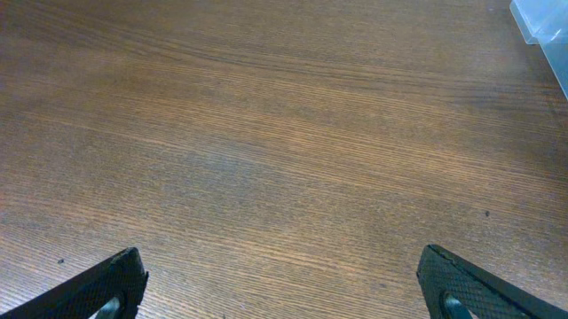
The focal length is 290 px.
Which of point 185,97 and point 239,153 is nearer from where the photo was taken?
point 239,153

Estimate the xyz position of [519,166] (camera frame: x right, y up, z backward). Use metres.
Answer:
(0.193, -0.005, -0.234)

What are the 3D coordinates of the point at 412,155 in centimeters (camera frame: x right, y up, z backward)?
(10.8, 0.4, -24.4)

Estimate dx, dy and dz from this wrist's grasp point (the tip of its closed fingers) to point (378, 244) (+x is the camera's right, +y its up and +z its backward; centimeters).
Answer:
(7.0, -2.8, -11.7)

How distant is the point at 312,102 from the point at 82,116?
0.228 m

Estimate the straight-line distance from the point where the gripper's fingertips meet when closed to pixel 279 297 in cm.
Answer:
12.2

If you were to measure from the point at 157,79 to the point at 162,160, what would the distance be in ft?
0.328

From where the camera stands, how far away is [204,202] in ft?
0.770

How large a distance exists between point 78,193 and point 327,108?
0.760 ft

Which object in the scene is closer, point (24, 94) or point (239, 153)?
point (239, 153)

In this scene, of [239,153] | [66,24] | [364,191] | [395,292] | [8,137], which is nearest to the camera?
[395,292]

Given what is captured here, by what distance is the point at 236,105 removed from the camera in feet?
0.912

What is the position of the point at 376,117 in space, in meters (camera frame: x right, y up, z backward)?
(0.084, 0.039, -0.263)

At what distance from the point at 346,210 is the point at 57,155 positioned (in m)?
0.265

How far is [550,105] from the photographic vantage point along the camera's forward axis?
0.259 meters

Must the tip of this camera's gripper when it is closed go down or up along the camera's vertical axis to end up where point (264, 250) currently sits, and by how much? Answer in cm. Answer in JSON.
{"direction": "down", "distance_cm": 3.4}

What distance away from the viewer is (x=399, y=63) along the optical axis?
0.292m

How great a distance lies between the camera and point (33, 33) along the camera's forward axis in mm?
347

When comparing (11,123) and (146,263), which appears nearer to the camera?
(146,263)

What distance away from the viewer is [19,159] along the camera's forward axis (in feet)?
0.867

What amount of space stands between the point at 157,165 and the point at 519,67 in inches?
14.10

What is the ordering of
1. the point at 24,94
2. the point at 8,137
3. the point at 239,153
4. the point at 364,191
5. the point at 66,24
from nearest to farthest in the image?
the point at 364,191
the point at 239,153
the point at 8,137
the point at 24,94
the point at 66,24

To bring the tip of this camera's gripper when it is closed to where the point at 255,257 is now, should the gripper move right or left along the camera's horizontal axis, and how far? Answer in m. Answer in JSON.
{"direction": "left", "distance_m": 0.021}

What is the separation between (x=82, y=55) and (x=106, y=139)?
130 mm

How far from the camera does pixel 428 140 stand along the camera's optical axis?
250 mm

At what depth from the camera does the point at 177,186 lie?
0.243 m

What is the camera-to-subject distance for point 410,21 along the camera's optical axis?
0.320 metres
